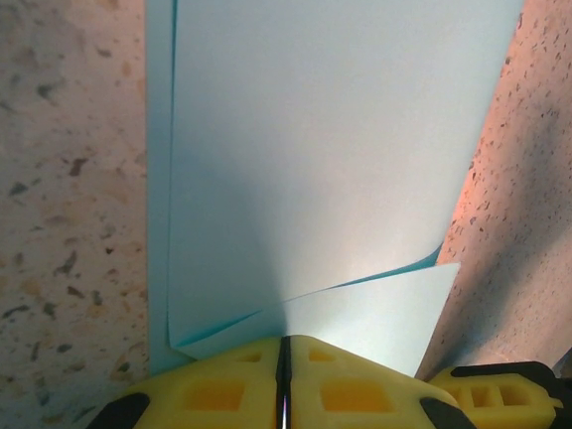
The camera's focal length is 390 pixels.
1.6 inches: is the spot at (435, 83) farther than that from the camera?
yes
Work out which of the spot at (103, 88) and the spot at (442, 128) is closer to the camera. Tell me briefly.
Looks like the spot at (103, 88).
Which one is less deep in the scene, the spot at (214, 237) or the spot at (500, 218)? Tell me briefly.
Should be the spot at (214, 237).
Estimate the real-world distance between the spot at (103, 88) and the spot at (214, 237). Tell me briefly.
Straight line: 1.2 inches.
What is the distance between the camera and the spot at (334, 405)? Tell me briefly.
The spot at (334, 405) sits about 2.7 inches away.
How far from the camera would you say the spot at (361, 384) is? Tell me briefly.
I'd say 2.7 inches.
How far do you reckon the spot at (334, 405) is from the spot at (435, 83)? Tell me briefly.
Around 3.0 inches.
